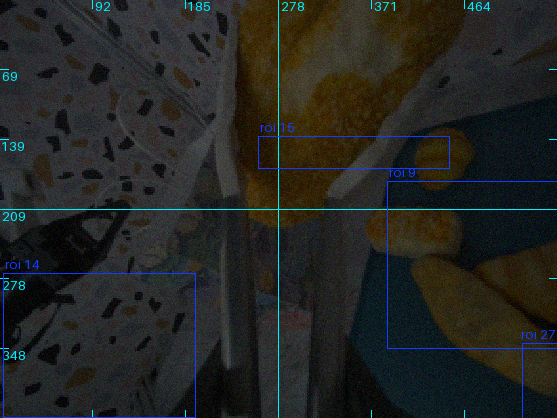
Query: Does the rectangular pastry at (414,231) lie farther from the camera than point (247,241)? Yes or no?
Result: yes
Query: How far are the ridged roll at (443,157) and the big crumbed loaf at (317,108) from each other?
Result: 296 millimetres
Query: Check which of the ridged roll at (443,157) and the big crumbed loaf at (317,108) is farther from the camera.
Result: the ridged roll
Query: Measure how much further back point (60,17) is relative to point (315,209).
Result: 479 millimetres
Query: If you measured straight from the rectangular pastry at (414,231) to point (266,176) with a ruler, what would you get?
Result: 242 millimetres
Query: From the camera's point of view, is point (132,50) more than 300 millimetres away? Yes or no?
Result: yes
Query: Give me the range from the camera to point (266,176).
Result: 112 millimetres
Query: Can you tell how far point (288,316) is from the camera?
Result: 365 millimetres
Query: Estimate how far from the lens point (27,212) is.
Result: 290 millimetres
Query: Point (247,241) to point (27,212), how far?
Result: 362 millimetres
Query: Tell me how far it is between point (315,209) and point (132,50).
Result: 820 millimetres
